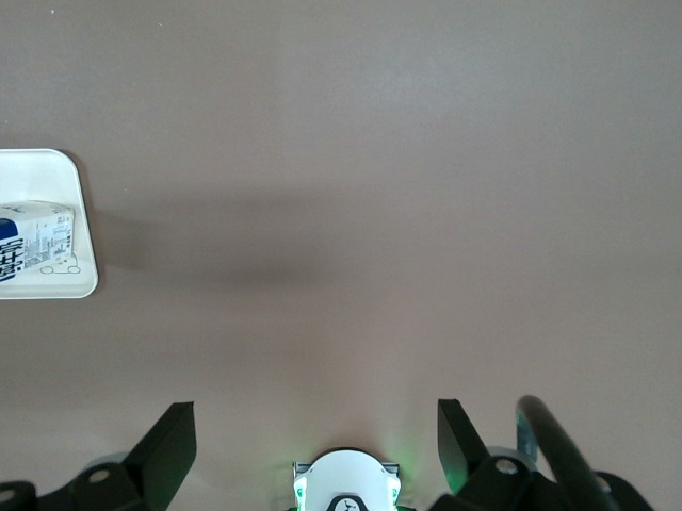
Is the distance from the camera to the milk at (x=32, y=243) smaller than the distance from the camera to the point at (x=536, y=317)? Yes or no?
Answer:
Yes
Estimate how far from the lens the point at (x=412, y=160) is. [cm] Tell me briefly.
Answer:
The depth of the point at (x=412, y=160) is 57.2 cm.
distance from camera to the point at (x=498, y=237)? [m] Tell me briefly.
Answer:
The point at (x=498, y=237) appears at a camera distance of 0.605 m.
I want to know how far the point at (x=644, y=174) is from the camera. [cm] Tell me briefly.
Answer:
The camera is separated from the point at (x=644, y=174) by 57.6 cm.
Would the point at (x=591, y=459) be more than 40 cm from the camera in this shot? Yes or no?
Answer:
Yes
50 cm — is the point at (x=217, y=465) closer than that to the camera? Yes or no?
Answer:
No
